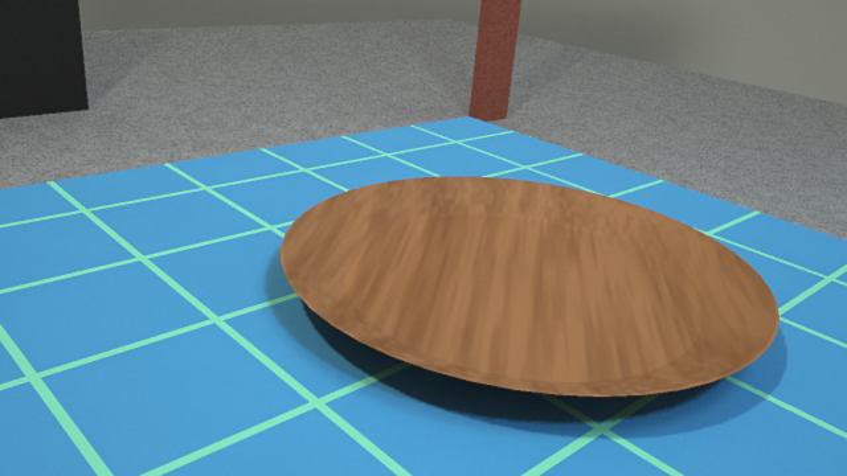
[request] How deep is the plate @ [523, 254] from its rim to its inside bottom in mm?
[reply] 11 mm.
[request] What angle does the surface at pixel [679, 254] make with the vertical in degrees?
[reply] 65 degrees.
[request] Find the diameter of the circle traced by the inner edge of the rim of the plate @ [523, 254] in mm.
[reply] 175 mm.
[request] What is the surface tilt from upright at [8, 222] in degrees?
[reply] 90 degrees.
